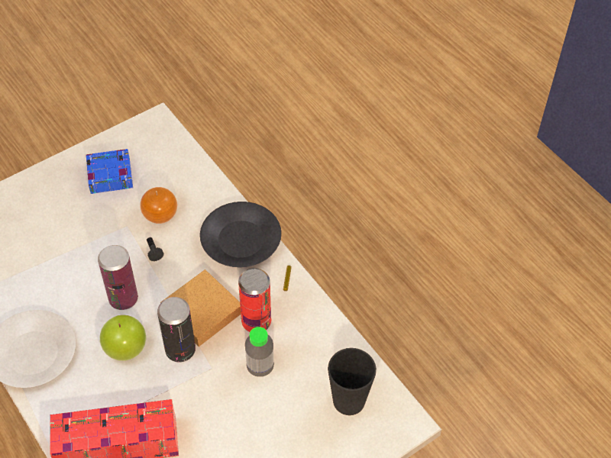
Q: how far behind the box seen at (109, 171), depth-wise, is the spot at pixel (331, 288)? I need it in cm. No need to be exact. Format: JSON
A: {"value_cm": 64}
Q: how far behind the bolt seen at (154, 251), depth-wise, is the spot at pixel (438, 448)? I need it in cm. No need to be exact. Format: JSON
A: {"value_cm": 50}
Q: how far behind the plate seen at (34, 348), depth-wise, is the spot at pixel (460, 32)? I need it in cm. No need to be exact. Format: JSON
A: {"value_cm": 141}
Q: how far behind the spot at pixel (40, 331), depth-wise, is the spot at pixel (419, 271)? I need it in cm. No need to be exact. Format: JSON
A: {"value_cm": 86}
